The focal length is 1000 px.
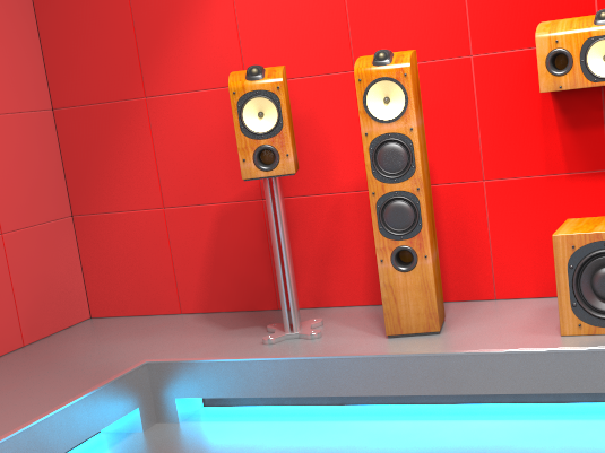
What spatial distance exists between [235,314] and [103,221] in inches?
31.3

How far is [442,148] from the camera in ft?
13.5

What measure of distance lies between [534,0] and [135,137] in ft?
6.20

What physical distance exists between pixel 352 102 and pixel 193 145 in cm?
78

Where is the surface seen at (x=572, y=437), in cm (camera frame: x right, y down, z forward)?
(87, 68, 312)

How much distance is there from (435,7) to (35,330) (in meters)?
2.24

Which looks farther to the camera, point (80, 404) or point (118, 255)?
point (118, 255)

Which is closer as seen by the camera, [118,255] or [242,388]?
[242,388]

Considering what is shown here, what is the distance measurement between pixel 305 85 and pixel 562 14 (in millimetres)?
1104

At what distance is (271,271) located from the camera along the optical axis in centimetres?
451

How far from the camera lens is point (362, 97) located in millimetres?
3613

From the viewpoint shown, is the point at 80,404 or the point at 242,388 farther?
the point at 242,388

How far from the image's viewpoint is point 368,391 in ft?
11.6

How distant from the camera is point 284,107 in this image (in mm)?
3790

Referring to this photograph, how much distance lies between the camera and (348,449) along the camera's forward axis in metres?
3.32

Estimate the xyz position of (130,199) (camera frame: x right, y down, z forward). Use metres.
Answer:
(-0.79, -0.12, 4.73)

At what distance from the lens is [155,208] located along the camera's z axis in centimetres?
469

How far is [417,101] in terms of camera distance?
3.68 metres

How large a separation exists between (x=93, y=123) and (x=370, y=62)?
1.64 m

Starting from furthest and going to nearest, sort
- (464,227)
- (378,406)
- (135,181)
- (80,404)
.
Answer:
1. (135,181)
2. (464,227)
3. (378,406)
4. (80,404)

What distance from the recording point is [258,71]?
12.4 ft

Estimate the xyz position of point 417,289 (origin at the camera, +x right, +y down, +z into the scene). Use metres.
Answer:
(0.43, 0.23, 3.67)

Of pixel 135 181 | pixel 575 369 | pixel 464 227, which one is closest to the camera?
pixel 575 369
